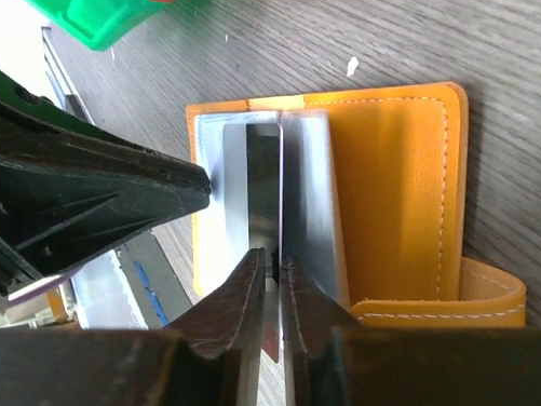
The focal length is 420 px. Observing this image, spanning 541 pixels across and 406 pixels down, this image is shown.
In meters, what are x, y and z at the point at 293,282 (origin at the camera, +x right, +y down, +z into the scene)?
(0.006, 0.021, 0.113)

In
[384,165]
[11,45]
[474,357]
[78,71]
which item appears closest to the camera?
[474,357]

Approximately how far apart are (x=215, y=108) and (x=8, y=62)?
24.53 inches

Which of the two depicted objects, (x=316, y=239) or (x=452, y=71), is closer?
(x=452, y=71)

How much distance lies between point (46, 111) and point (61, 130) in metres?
0.01

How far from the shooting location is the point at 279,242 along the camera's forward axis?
0.489 feet

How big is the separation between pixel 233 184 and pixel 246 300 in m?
0.08

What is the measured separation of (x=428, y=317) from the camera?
0.08 m

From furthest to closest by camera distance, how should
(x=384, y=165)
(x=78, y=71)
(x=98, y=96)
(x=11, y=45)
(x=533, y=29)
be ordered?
(x=11, y=45), (x=78, y=71), (x=98, y=96), (x=384, y=165), (x=533, y=29)

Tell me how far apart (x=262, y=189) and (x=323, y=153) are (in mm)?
36

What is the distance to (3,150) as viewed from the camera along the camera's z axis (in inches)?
5.49

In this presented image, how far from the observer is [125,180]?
0.551 feet

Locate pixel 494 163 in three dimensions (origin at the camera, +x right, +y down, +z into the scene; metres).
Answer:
(0.050, -0.009, 0.093)

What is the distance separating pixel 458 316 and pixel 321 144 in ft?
0.20

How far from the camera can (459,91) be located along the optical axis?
9.3 cm

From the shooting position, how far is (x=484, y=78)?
0.09 metres

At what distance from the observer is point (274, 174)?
0.484 ft

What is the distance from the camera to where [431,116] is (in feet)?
0.32

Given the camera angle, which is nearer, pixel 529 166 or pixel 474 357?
pixel 474 357

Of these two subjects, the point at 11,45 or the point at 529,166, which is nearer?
the point at 529,166

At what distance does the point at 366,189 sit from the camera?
0.12 meters

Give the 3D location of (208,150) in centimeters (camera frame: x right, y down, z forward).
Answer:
(-2.8, -2.4, 19.7)

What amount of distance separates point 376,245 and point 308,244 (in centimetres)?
2.5
